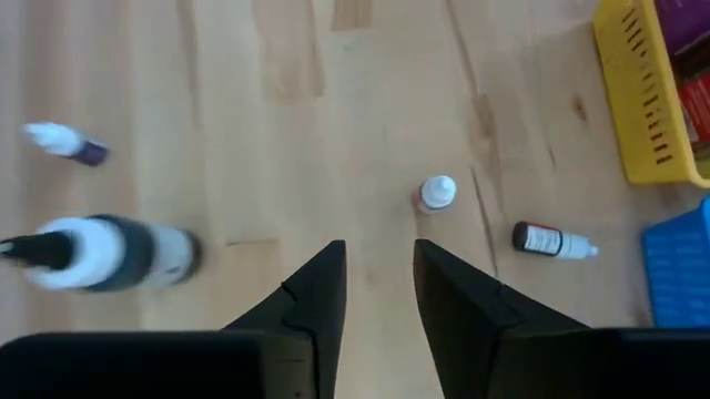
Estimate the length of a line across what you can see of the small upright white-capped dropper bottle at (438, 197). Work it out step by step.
Physical span ≈ 1.9 cm
Endpoints: (424, 183), (447, 206)
Span in pixels = √((447 - 424)² + (206 - 183)²) = 33 px
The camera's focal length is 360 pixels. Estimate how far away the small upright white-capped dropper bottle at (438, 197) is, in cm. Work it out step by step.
Distance from the camera = focal length · physical span / span in pixels = 360 · 1.9 / 33 = 20.7 cm
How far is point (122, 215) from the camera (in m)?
0.232
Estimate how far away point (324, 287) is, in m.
0.074
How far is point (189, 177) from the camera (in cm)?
23.7
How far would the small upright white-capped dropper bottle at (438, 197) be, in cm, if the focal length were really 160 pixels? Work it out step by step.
Distance from the camera = focal length · physical span / span in pixels = 160 · 1.9 / 33 = 9.2 cm
